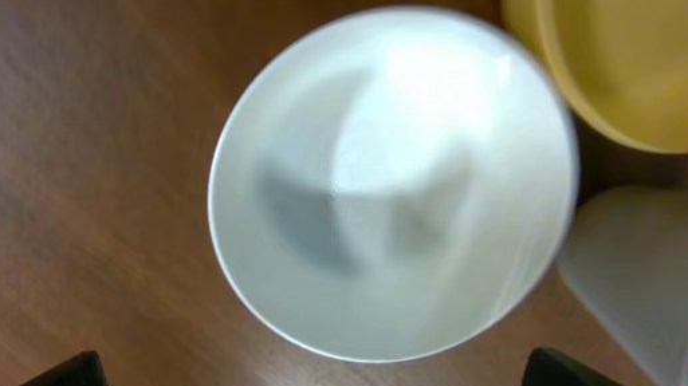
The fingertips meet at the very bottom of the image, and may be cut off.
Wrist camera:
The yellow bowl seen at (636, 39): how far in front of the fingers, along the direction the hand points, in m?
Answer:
0.117 m.
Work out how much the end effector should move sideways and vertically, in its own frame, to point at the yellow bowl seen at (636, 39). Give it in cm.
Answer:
12.7 cm to the right and 6.1 cm up.
